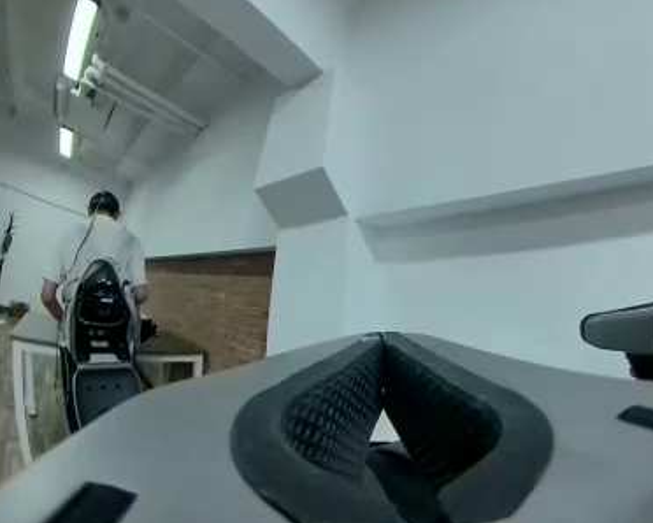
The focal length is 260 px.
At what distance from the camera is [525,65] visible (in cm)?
59.2

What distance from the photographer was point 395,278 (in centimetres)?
102.6

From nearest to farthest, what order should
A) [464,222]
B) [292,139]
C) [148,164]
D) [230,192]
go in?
1. [464,222]
2. [292,139]
3. [230,192]
4. [148,164]

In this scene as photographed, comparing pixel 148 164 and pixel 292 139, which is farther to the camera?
pixel 148 164

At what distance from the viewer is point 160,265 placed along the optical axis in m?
3.306

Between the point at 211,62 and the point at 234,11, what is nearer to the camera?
the point at 234,11

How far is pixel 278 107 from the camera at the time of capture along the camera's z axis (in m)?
1.232

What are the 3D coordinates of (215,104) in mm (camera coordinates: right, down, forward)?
(-1408, -1791, 2800)

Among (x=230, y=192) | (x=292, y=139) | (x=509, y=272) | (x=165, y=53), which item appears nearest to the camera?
(x=509, y=272)

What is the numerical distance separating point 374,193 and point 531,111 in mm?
621

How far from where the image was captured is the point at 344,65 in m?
1.184

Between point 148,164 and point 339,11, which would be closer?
point 339,11

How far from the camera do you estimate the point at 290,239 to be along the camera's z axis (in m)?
1.208

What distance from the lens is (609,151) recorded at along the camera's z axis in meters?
0.424

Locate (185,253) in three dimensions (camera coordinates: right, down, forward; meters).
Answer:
(-1.233, -0.036, 2.295)

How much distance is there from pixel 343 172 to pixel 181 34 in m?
2.416

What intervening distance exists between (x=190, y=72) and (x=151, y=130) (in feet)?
5.639

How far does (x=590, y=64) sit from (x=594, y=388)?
1.067 meters

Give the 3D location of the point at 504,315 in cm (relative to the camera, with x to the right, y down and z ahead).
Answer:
(54.7, 19.2, 73.1)

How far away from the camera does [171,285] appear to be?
9.492ft

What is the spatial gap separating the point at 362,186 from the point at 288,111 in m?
0.552

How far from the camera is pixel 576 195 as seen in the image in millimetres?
575

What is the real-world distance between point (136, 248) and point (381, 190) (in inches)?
53.29
